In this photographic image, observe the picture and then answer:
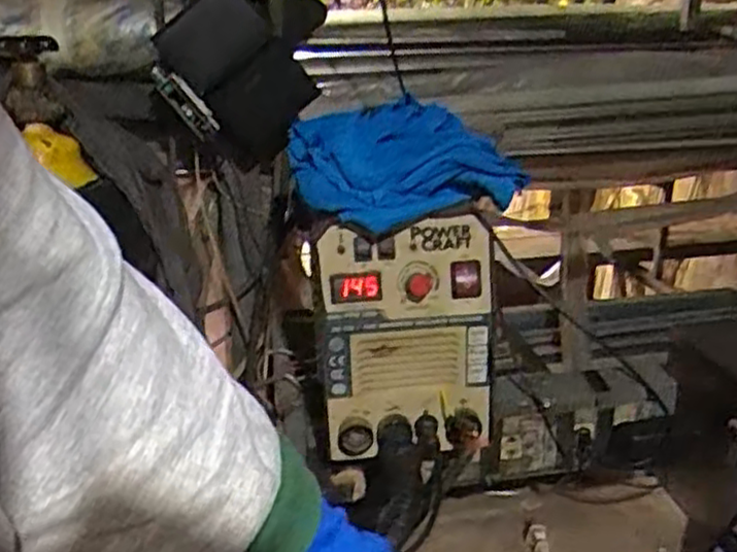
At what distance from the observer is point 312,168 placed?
2.146 feet

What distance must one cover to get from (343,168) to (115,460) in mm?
454

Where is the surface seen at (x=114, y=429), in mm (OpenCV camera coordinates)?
(-70, 43, 213)

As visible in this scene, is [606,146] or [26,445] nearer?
[26,445]

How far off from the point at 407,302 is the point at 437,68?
1.994 ft

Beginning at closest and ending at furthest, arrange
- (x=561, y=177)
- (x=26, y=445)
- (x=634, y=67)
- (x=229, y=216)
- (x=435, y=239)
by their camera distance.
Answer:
(x=26, y=445) → (x=435, y=239) → (x=229, y=216) → (x=634, y=67) → (x=561, y=177)

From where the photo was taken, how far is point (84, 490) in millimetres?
206

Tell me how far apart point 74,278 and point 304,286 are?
0.84 meters

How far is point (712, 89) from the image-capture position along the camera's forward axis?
3.877 ft

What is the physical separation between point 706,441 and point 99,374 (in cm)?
80.4

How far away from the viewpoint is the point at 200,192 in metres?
0.88

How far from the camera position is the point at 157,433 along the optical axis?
219 millimetres

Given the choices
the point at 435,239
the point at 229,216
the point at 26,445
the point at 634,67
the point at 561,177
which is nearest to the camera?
the point at 26,445

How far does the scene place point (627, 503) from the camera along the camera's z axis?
93.0 centimetres

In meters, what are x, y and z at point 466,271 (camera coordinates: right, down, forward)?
(0.085, -0.004, 0.668)

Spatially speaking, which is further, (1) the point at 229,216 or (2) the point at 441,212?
(1) the point at 229,216

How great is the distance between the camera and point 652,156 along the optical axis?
1.24 m

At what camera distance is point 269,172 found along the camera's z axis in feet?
2.94

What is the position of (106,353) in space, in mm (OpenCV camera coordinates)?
(-74, 22, 217)

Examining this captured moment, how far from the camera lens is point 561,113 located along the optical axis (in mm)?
1157

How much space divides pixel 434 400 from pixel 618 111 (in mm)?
696

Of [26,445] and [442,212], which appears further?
[442,212]

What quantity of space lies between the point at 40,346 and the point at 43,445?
0.03 m
